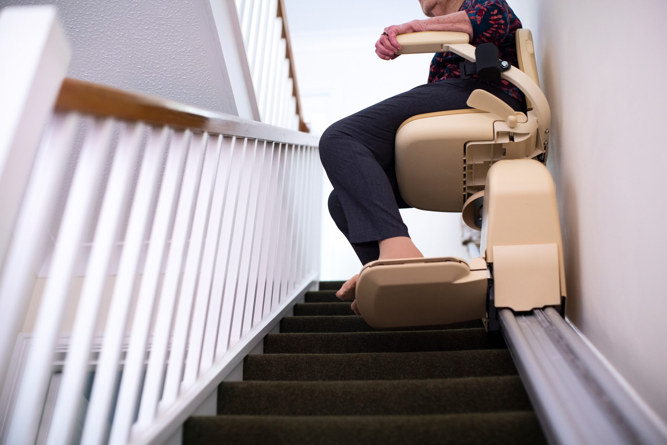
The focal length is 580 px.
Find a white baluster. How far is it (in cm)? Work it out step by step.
Position in the image: (171, 285)
Endpoints: (143, 426), (199, 139)
Size in pixels = sqrt((199 - 143)**2 + (426 - 139)**2) = 292 px
Actual size ~ 71.7 cm
Distance from the camera = focal length * actual size / size in pixels = 580 * 71.7 / 292 = 142.4 cm
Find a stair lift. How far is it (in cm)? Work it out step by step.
Position in the image: (486, 197)
Endpoints: (457, 320), (518, 29)
Size in pixels = sqrt((518 - 457)**2 + (320 - 29)**2) = 297 px
Actual size ~ 82.5 cm
Distance from the camera = focal length * actual size / size in pixels = 580 * 82.5 / 297 = 161.1 cm
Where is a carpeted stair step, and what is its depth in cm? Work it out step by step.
Position in the image: (375, 397)
Endpoints: (217, 400), (527, 397)
Size in pixels = sqrt((527 - 217)**2 + (400 - 397)**2) = 310 px
Actual size ~ 78.0 cm
Distance from the camera = focal length * actual size / size in pixels = 580 * 78.0 / 310 = 145.9 cm
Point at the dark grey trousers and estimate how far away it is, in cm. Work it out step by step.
Position in the image: (375, 161)
Endpoints: (337, 225), (454, 79)
Size in pixels = sqrt((454 - 337)**2 + (225 - 79)**2) = 187 px
Actual size ~ 57.4 cm
Distance from the camera = focal length * actual size / size in pixels = 580 * 57.4 / 187 = 178.0 cm
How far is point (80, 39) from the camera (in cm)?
217.7
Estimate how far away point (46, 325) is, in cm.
112.4
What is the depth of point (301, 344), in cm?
199.3
